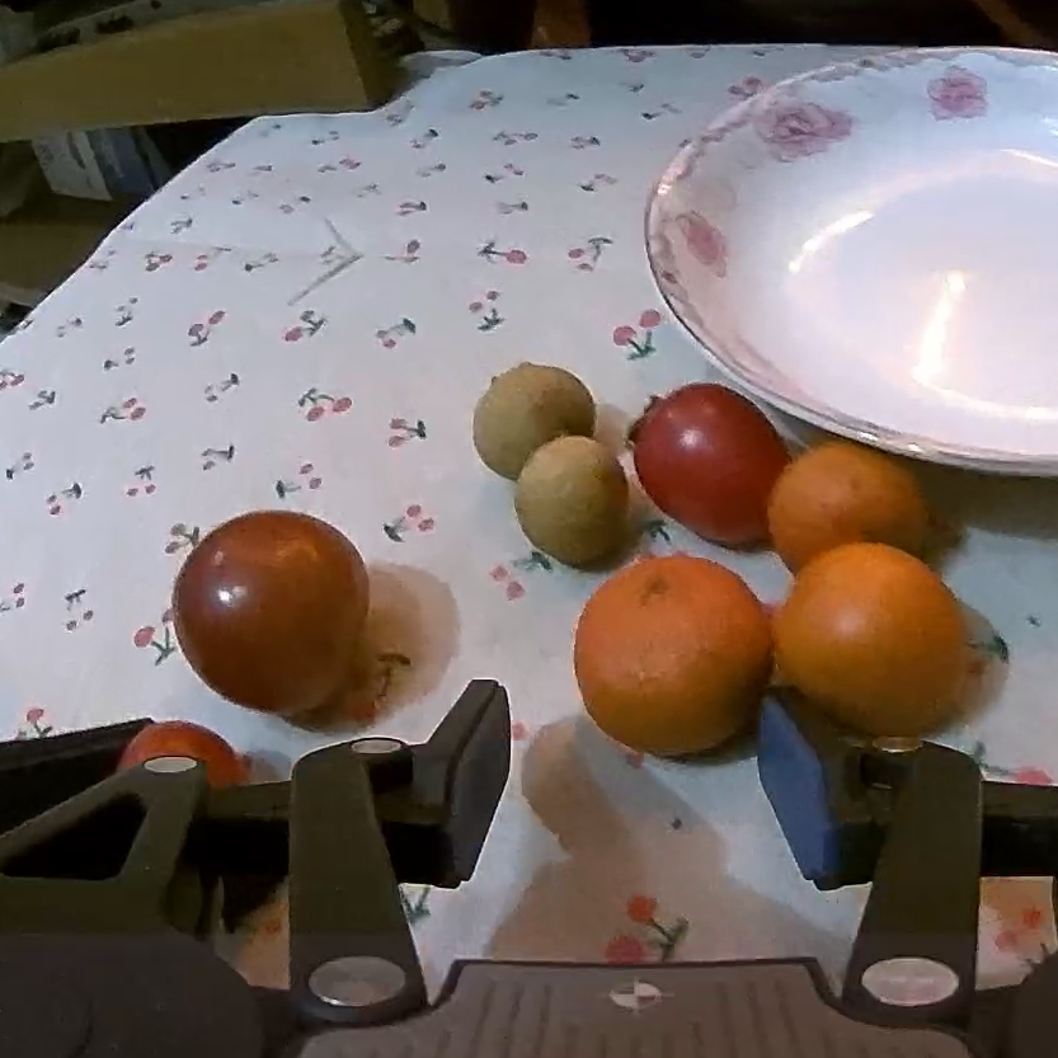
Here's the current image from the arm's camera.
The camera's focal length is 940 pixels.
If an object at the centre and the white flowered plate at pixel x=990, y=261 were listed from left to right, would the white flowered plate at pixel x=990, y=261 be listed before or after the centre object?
After
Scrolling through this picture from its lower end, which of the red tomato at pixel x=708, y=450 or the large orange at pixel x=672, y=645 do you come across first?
The large orange
